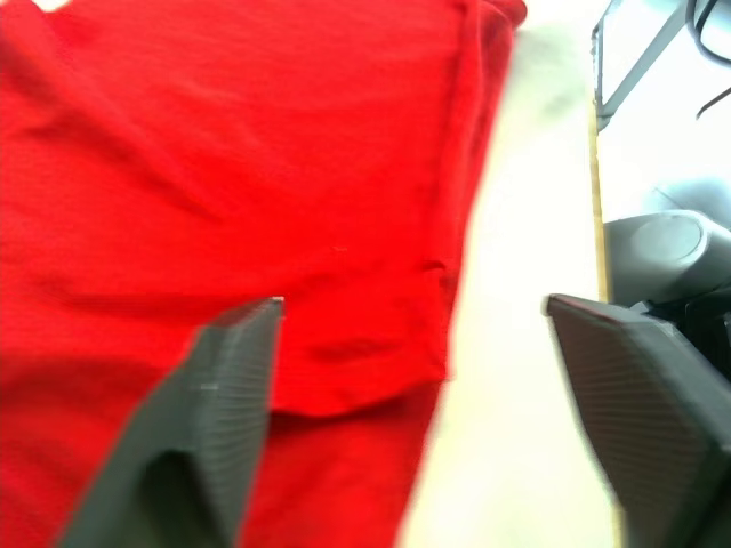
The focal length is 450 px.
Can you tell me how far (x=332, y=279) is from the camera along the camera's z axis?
0.590 ft

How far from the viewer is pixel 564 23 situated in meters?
0.310

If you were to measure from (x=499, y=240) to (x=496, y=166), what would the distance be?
48 millimetres

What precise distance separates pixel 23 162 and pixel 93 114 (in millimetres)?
39

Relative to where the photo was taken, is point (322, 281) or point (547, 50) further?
point (547, 50)

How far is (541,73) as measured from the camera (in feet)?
0.909

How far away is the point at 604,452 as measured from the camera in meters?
0.077

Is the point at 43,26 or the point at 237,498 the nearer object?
the point at 237,498

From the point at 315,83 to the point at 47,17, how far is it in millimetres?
166

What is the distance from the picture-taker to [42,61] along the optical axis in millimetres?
238

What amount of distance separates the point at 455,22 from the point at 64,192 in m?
0.247

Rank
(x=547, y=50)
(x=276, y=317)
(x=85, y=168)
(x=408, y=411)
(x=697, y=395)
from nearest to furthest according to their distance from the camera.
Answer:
(x=697, y=395), (x=276, y=317), (x=408, y=411), (x=85, y=168), (x=547, y=50)

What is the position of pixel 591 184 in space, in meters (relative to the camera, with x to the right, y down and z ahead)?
(0.115, -0.045, 0.229)

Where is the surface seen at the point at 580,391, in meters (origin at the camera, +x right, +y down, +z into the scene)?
(0.041, 0.023, 0.086)

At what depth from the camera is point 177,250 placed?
19.1cm

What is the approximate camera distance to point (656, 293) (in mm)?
425

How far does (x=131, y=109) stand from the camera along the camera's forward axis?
0.762 feet

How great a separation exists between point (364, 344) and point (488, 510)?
0.066 meters

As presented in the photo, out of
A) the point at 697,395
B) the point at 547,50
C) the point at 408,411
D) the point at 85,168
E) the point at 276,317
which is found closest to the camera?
the point at 697,395

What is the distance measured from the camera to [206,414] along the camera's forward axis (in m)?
0.061

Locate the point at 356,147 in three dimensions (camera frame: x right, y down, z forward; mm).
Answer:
(-5, -63, 229)

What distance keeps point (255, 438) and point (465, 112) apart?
0.206 meters

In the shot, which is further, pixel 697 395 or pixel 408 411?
pixel 408 411
